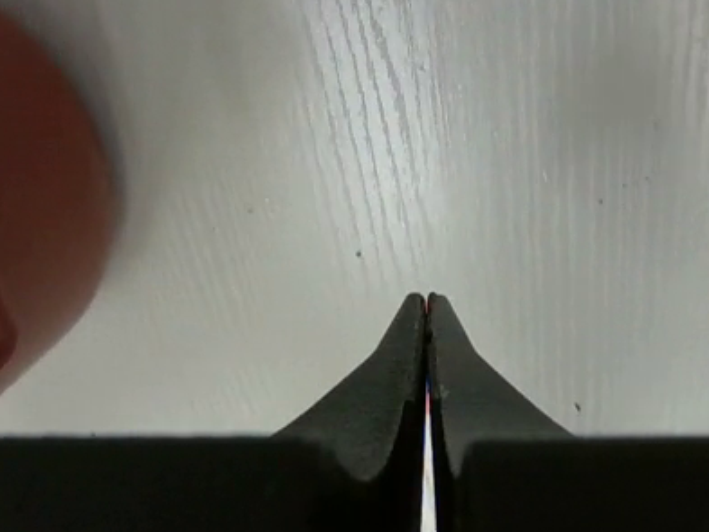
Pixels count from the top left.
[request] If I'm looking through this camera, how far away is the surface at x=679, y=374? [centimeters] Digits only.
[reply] 20.8
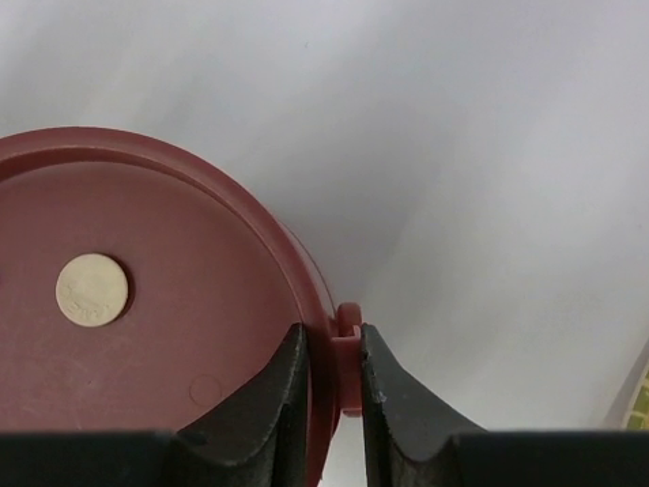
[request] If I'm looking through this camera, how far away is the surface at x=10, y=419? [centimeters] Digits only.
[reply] 15.5
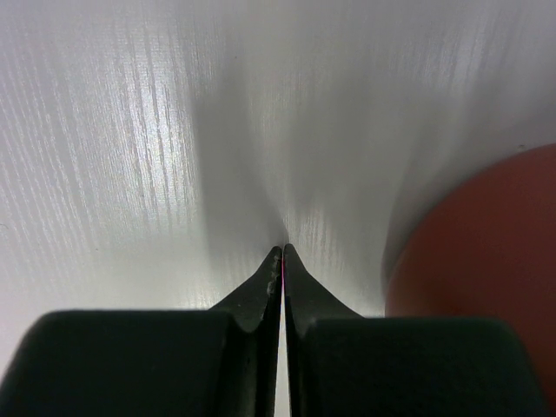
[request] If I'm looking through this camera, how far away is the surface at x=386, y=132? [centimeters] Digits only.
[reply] 12.8
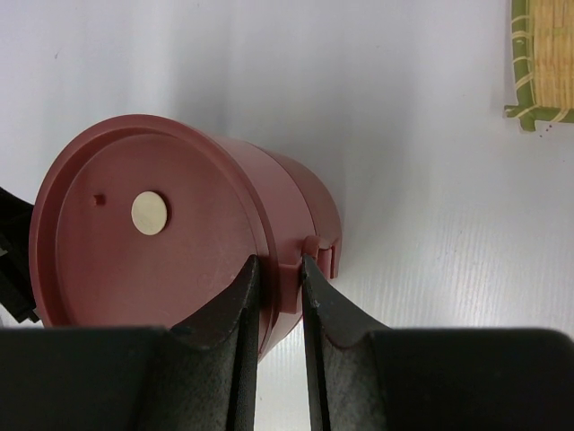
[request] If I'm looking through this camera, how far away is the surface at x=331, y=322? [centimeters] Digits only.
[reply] 8.1
